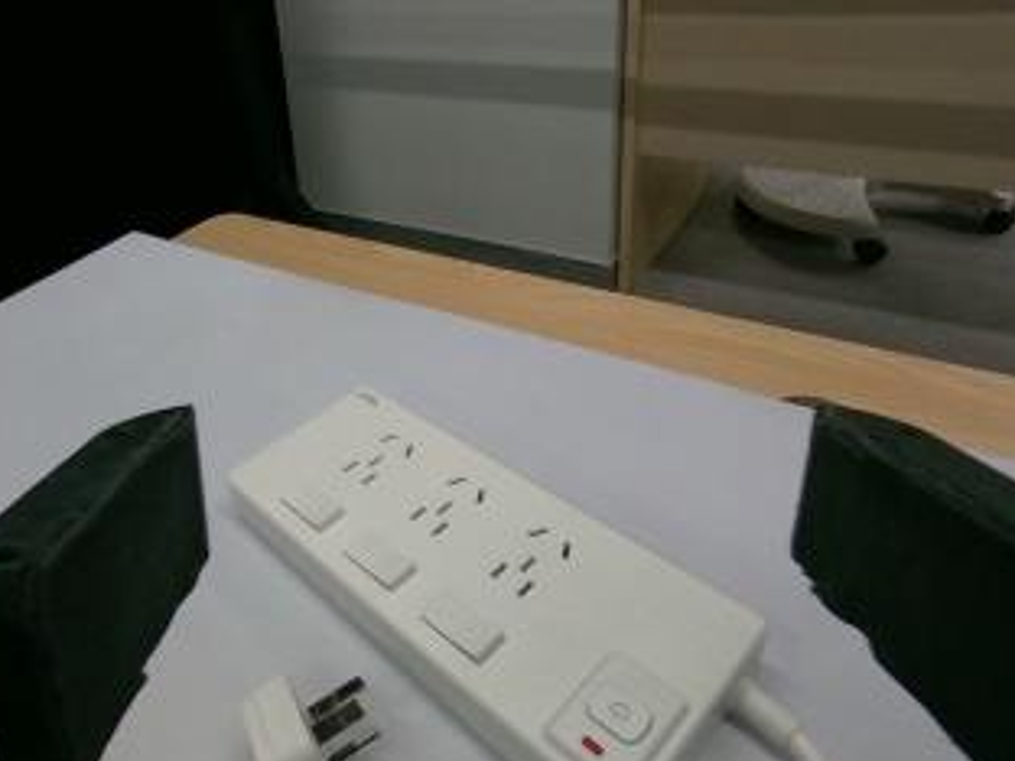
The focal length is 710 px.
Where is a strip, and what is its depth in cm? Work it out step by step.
Location: (483, 570)
Endpoints: (472, 727), (594, 519)
Size in the image = √((594 - 472)² + (727 - 519)²) = 241 px
Physical size ≈ 8.9 cm
Depth = focal length × physical size / size in the image = 710 × 8.9 / 241 = 26.2 cm
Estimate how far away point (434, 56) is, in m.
1.547
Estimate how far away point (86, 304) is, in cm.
52.8
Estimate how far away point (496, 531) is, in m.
0.277
